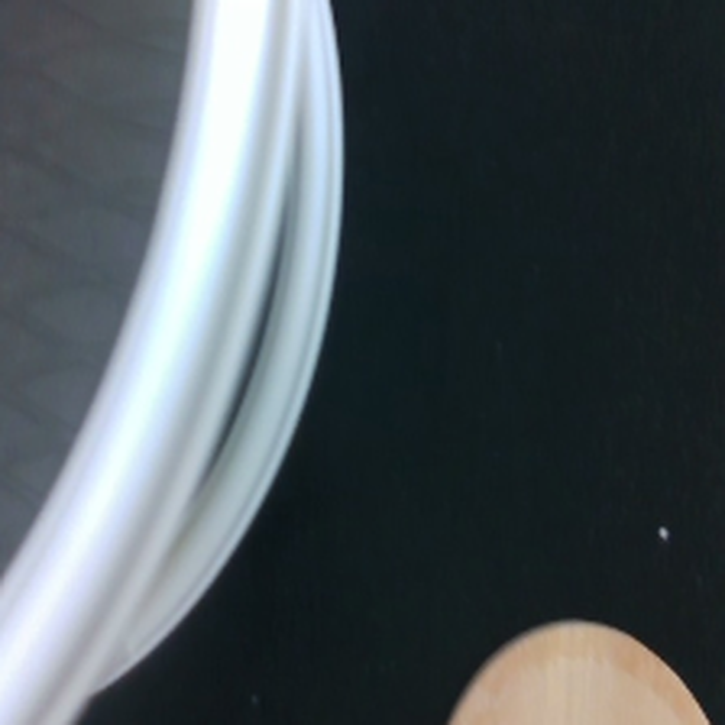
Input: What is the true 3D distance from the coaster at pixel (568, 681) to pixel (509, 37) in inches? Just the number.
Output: 7.0
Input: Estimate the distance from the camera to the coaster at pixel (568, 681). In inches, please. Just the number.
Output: 12.7
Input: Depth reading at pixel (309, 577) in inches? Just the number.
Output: 12.7
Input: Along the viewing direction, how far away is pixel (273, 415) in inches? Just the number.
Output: 12.4
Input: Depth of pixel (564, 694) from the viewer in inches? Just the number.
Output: 12.6
